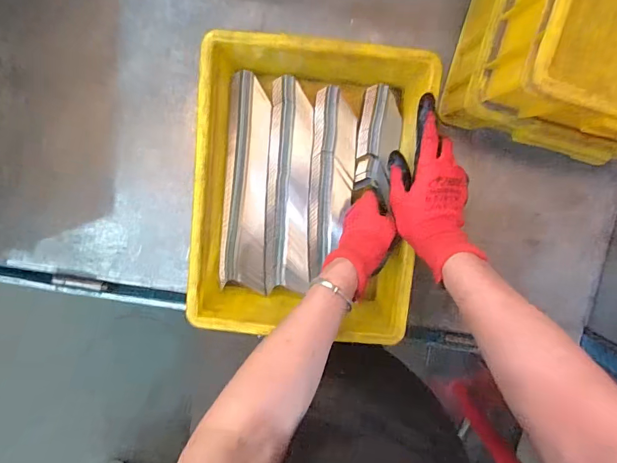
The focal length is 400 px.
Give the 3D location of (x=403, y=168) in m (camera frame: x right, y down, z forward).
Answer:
(0.104, -0.069, 0.438)

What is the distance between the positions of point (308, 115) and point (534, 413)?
0.403 meters

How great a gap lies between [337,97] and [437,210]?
20.6 centimetres

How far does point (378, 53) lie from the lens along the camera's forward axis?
427 mm

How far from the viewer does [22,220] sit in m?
0.586

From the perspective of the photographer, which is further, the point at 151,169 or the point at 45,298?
the point at 45,298

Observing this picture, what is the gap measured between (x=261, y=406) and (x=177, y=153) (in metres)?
0.375

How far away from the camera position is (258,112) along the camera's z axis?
0.521 metres

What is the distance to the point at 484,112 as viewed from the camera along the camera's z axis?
17.05 inches

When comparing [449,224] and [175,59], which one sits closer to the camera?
[449,224]

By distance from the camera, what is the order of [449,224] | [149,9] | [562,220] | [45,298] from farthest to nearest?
[45,298]
[562,220]
[149,9]
[449,224]

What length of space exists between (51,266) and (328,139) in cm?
45.3

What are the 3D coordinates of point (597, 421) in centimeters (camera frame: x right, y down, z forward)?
(19.3, 12.7, 26.6)

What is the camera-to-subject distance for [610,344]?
55.8 centimetres

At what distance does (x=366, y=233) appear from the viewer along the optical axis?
1.477 feet

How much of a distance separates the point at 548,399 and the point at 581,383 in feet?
0.081

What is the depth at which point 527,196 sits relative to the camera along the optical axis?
57.4 cm

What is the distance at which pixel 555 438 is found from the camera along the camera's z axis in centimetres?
28.3

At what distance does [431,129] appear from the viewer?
42.1 cm

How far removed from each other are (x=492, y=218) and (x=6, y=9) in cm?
71.2

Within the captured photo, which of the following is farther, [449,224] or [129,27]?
[129,27]

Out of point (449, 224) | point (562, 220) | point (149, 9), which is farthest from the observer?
point (562, 220)

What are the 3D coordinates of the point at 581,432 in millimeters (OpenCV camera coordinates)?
(185, 136, 270)
